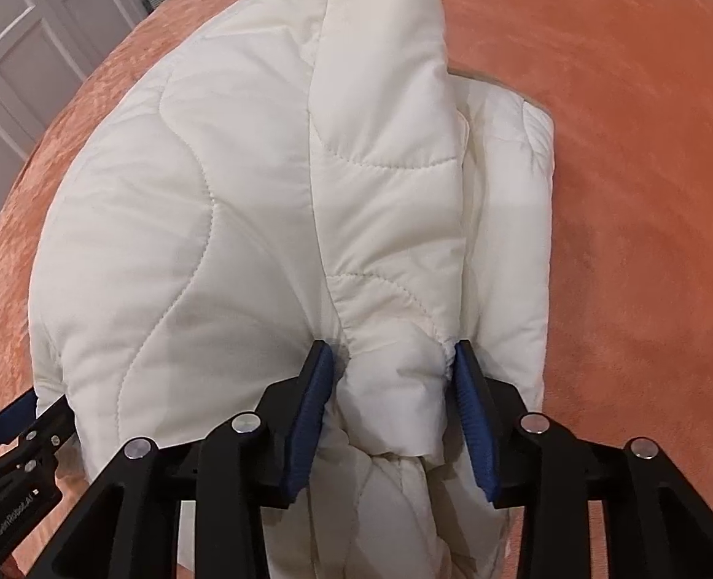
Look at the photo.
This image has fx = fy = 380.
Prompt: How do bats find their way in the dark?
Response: Many bats use echolocation, listening for echoes of their own calls.

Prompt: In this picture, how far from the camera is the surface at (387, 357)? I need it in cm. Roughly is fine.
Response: around 11 centimetres

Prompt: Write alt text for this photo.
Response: Gripper jaws holding a fold of cream quilted fabric on an orange surface.

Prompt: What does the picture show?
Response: A black robotic gripper with blue pads is pinching a folded, cream quilted item, possibly a jacket, lying on a reddish-orange surface.

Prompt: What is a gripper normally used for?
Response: Grasping and moving objects.

